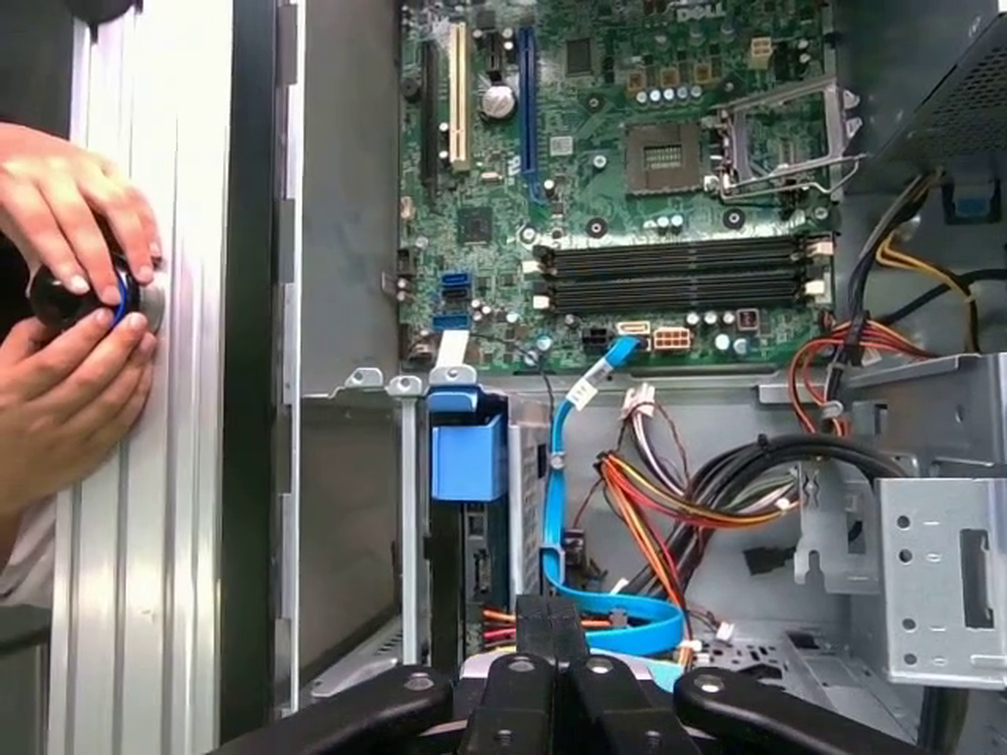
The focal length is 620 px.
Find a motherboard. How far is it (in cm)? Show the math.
Location: (623, 164)
Edge pixels: (402, 186), (837, 186)
Apparent size = 837 - 402 = 435 px
True size ~ 24.6 cm
Depth = focal length * true size / apparent size = 620 * 24.6 / 435 = 35.1 cm
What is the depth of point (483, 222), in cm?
37.0
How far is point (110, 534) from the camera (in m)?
0.432
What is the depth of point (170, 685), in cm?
41.7
